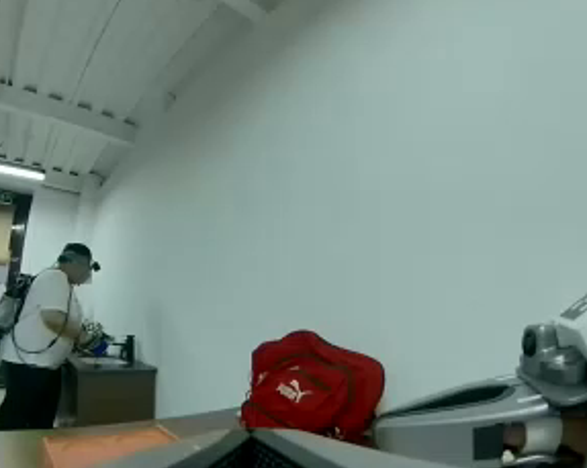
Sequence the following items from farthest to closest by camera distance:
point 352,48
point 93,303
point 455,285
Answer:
point 93,303
point 352,48
point 455,285

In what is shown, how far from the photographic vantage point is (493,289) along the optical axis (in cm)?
69.4

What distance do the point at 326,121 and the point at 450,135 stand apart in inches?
18.75

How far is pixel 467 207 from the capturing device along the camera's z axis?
785 millimetres

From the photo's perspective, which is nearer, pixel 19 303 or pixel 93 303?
pixel 19 303

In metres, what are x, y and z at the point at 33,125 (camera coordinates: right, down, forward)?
(-2.546, -1.219, 2.444)

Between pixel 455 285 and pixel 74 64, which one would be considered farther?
pixel 74 64

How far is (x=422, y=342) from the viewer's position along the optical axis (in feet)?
2.51

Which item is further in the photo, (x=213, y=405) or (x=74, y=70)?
(x=74, y=70)

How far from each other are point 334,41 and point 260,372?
1.31 meters

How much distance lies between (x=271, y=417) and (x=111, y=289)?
2.31m

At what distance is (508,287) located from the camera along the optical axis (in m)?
0.68

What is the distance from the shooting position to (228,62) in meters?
1.82

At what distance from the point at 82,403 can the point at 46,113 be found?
239.8cm

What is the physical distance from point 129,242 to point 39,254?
6.312ft

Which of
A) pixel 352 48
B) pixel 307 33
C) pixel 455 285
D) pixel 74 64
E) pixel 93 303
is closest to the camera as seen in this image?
pixel 455 285

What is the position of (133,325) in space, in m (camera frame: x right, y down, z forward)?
(-1.115, 0.632, 1.909)

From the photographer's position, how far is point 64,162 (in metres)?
3.16

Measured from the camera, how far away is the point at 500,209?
0.73m

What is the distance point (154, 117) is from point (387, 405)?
2.73 m

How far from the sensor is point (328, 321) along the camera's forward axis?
968mm

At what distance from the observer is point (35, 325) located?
3.973 ft

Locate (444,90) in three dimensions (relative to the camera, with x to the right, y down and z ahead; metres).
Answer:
(0.461, -0.438, 0.897)
